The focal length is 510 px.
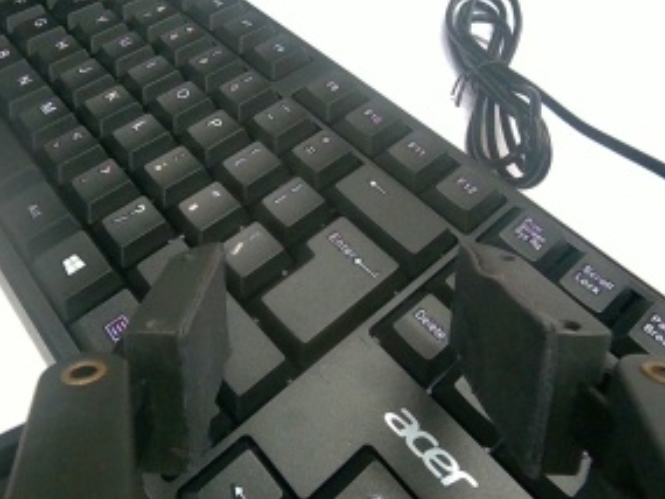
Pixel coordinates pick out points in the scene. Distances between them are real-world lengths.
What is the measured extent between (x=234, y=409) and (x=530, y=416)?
0.215ft

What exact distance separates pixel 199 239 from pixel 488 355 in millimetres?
83

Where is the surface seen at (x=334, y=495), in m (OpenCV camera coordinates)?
(0.000, 0.050, 0.103)

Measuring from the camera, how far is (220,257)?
3.61 inches

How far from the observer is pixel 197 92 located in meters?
0.166

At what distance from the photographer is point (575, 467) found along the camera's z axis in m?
0.074

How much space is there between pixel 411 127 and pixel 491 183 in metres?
0.032

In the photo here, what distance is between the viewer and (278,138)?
6.12 inches

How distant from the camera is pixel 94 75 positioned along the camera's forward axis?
16.9cm

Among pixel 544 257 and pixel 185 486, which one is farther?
pixel 544 257

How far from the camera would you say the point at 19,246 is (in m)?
0.133

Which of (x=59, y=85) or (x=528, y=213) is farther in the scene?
(x=59, y=85)

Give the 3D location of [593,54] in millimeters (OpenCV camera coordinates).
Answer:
(114, -86, 231)

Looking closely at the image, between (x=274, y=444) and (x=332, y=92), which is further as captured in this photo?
(x=332, y=92)

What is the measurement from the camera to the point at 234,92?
0.544 ft

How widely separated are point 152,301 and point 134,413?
18mm

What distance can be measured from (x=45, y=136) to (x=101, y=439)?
133 millimetres

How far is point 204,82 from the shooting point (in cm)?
17.0

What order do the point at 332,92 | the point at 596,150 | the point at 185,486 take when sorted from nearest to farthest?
the point at 185,486 < the point at 332,92 < the point at 596,150

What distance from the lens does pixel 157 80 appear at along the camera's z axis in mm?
169

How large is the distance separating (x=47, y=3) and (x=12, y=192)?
3.91 inches

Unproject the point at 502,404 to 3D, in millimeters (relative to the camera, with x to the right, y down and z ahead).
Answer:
(26, 24, 81)

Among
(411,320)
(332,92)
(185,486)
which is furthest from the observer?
(332,92)
